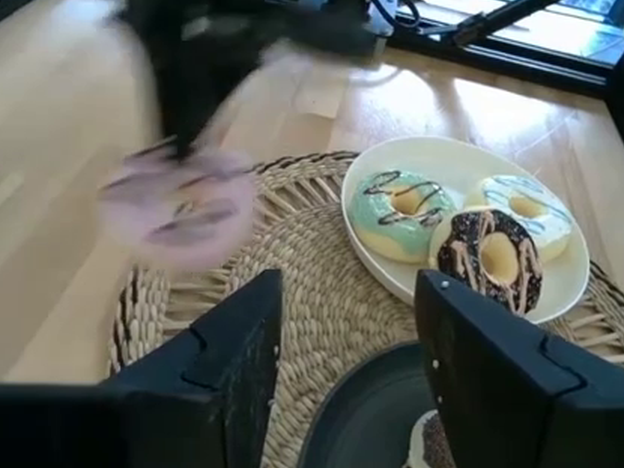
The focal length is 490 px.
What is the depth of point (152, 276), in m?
0.330
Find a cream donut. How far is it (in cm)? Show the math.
Location: (514, 194)
Edge pixels: (484, 179), (567, 241)
Span in the image = √((567 − 484)² + (241 − 179)²) = 104 px
True span ≈ 7.7 cm
Distance from the camera = focal length × true span / span in the image = 490 × 7.7 / 104 = 36.3 cm
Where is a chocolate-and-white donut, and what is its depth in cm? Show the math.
Location: (484, 253)
Edge pixels: (441, 224), (542, 281)
Span in the image = √((542 − 441)² + (281 − 224)²) = 116 px
True span ≈ 8.0 cm
Distance from the camera = focal length × true span / span in the image = 490 × 8.0 / 116 = 33.8 cm
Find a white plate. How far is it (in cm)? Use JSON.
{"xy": [447, 160], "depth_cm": 43.9}
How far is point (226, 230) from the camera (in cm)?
25.4
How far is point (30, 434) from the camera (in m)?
0.035
